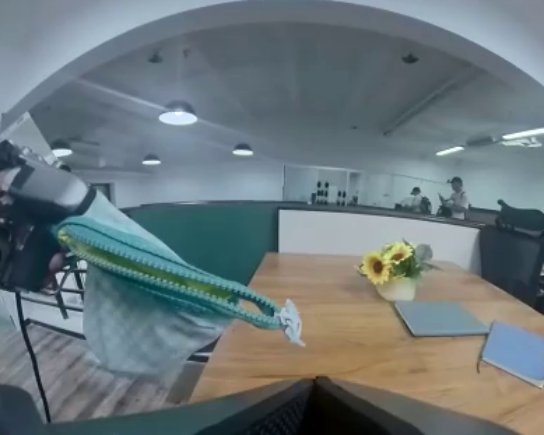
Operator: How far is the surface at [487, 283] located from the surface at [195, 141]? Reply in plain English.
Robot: The vector from the surface at [487, 283] to the surface at [195, 141] has a length of 569.6 cm.
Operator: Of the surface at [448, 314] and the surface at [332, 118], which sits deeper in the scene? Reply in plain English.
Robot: Looking at the surface at [448, 314] and the surface at [332, 118], the one further back is the surface at [332, 118].
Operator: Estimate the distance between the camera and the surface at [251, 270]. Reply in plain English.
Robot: The surface at [251, 270] is at a depth of 105.9 cm.
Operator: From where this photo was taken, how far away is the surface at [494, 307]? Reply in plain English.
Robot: Relative to the camera, the surface at [494, 307] sits at a depth of 39.2 cm.
